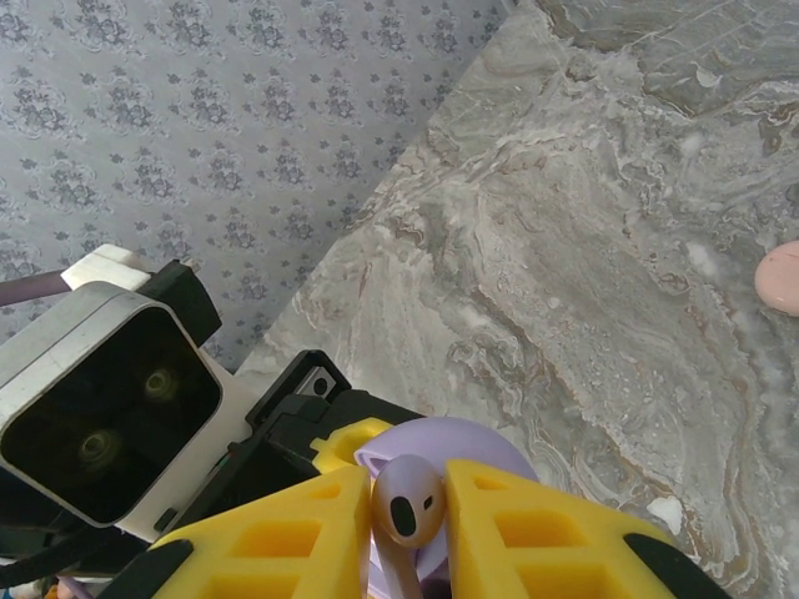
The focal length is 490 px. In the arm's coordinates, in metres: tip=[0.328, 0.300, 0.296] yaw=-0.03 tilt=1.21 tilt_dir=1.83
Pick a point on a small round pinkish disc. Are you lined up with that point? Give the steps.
Small round pinkish disc: pixel (778, 271)
Going straight down, the gripper lands at: (407, 484)
Offset right in the image ~ 0.104 m
Offset up in the image ~ 0.167 m
Image right, in the arm's axes = (cos(yaw), sin(yaw)) = (cos(-0.03), sin(-0.03)) = (1.000, -0.030)
Image up, in the arm's axes = (-sin(yaw), cos(yaw)) = (0.030, 1.000)
Move = offset right * image right + offset up * image up = 0.104 * (1.000, -0.030) + 0.167 * (0.030, 1.000) = (0.109, 0.164) m
New position = tip + move = (0.328, 0.300) + (0.109, 0.164) = (0.437, 0.464) m
Length of the move = sqrt(0.109**2 + 0.164**2) = 0.197 m
Lined up (within 0.02 m)? 0.197 >= 0.02, so no
